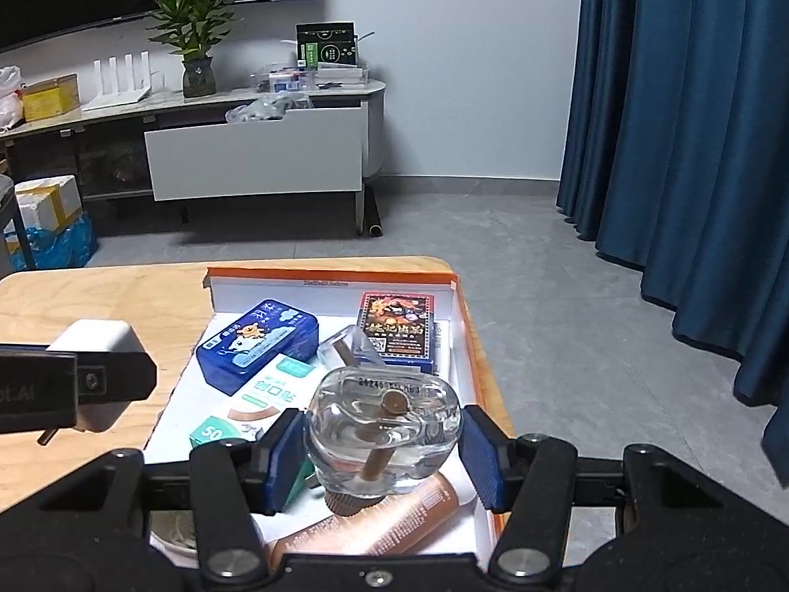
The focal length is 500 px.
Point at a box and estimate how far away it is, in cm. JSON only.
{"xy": [269, 330], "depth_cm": 37.5}
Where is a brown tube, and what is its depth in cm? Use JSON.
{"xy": [395, 525], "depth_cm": 24.8}
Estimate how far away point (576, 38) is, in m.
1.476
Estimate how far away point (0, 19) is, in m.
1.228
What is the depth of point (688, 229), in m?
1.055
